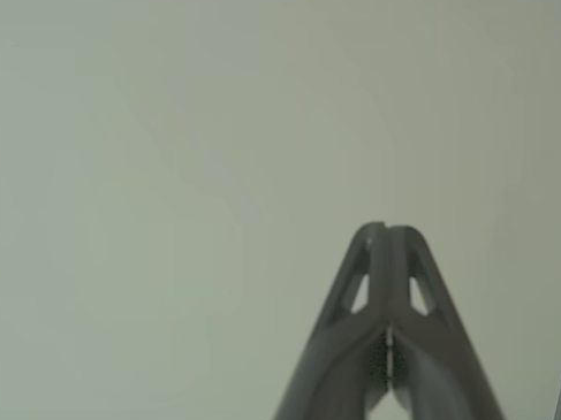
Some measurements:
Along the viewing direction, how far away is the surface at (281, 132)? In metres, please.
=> 0.726m.
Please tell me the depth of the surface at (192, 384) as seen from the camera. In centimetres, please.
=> The camera is 90.0cm from the surface at (192, 384).
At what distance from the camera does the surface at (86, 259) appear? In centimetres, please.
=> About 80.5cm.
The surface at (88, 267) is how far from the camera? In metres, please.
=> About 0.812m.
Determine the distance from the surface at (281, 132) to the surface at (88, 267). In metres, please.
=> 0.329m or so.
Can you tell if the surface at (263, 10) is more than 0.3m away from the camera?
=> Yes.
